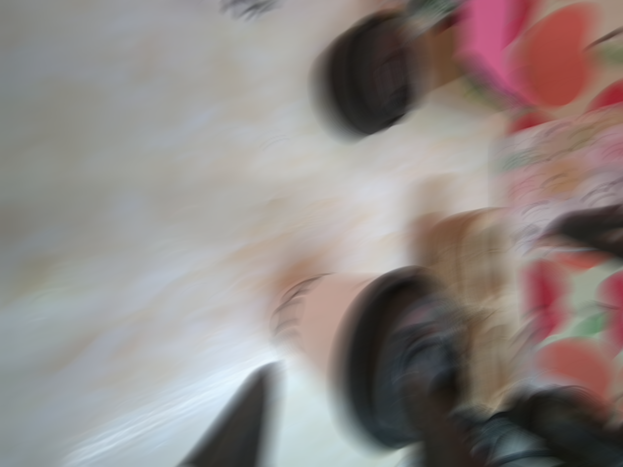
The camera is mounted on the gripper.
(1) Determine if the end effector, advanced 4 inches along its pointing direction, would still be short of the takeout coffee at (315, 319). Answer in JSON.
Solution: {"estimate": false}
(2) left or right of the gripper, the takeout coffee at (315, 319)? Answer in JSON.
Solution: {"estimate": "left"}
